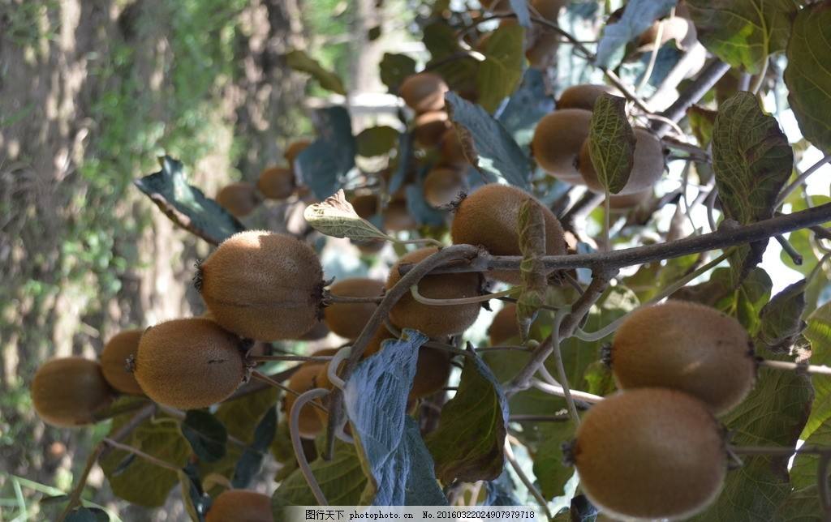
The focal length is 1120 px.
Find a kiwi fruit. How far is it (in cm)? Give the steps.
Position in the image: (651, 455)
Edges: (571, 450), (725, 459)
Span in the image = √((725 - 571)² + (459 - 450)²) = 154 px
Physical span ≈ 6.2 cm
Depth = focal length × physical span / span in the image = 1120 × 6.2 / 154 = 45.1 cm
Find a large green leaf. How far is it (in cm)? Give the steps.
Position in the image: (500, 66)
Edges: (487, 110), (514, 24)
Span in the image = √((514 - 487)² + (110 - 24)²) = 90 px
Physical span ≈ 7.3 cm
Depth = focal length × physical span / span in the image = 1120 × 7.3 / 90 = 90.8 cm
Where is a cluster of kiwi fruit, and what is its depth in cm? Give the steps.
Position in the image: (664, 413)
Edges: (622, 518), (707, 307)
Span in the image = √((707 - 622)² + (518 - 307)²) = 227 px
Physical span ≈ 9.3 cm
Depth = focal length × physical span / span in the image = 1120 × 9.3 / 227 = 45.9 cm
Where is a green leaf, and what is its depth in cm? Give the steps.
Position in the image: (748, 169)
Edges: (747, 273), (748, 92)
Span in the image = √((748 - 747)² + (273 - 92)²) = 181 px
Physical span ≈ 8.8 cm
Depth = focal length × physical span / span in the image = 1120 × 8.8 / 181 = 54.5 cm
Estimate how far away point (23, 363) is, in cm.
109.3
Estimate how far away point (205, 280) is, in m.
0.589
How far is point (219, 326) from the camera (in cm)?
60.2
